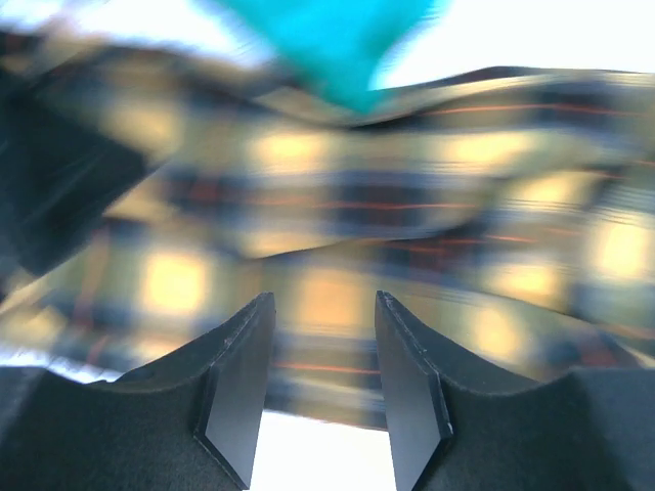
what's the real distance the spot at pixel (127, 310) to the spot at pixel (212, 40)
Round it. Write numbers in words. Twenty-two centimetres
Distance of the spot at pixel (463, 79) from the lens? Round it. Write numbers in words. Thirty-one centimetres
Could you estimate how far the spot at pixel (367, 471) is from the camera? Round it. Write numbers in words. Thirty-two centimetres
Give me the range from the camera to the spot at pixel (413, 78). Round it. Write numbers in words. Thirty-one centimetres
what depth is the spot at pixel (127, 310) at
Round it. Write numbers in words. Thirty-one centimetres
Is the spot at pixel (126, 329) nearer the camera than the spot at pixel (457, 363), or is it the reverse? The spot at pixel (457, 363)
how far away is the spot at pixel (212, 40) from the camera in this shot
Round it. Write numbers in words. Thirty-two centimetres
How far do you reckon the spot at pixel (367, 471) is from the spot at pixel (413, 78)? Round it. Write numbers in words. Thirty-two centimetres
